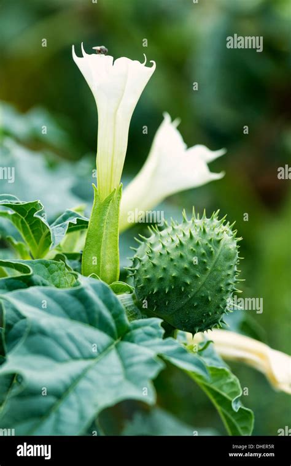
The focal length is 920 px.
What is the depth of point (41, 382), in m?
0.267
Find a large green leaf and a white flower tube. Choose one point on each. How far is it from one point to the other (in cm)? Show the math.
Large green leaf: pixel (224, 392), depth ~ 34.3 cm
White flower tube: pixel (113, 109), depth ~ 32.9 cm
Difference across the image ~ 11.2 cm
Depth difference = 34.3 - 32.9 = 1.4 cm
Total distance = sqrt(difference across the image**2 + depth difference**2) = sqrt(11.2**2 + 1.4**2) = 11.3 cm
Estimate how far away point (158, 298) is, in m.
0.322
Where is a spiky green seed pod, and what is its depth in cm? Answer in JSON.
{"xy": [187, 272], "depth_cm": 32.1}
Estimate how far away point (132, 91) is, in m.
0.327
